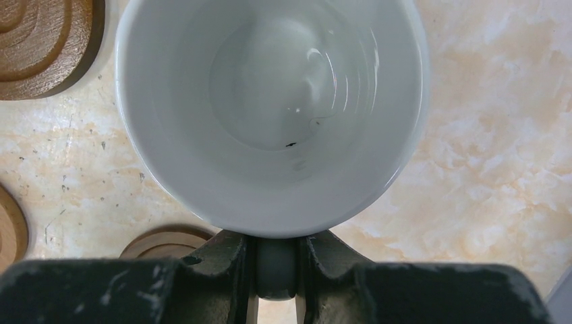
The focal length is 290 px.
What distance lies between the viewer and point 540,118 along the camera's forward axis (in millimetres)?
185

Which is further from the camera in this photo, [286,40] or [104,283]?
[286,40]

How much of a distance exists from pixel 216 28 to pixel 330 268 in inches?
4.15

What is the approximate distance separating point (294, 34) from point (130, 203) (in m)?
0.148

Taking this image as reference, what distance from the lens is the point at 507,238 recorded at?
209 mm

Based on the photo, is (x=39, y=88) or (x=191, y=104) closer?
(x=191, y=104)

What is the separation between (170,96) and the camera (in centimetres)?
10.1

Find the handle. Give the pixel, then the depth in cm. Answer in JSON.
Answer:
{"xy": [275, 260], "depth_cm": 10.3}

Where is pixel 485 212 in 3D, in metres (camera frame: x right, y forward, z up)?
(0.140, 0.202, -0.034)

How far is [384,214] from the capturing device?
0.201m

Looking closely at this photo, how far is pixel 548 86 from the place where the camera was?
0.179 metres

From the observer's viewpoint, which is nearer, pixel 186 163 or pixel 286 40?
pixel 186 163

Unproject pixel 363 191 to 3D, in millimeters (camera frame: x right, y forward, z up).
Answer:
(25, 95, -9)

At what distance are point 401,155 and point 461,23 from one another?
12.9cm

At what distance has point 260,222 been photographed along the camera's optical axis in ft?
0.323

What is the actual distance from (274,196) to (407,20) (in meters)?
0.072

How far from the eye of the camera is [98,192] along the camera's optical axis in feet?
0.622

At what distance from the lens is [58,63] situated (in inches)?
6.28

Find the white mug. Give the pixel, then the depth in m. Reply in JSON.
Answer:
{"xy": [269, 102], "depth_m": 0.159}
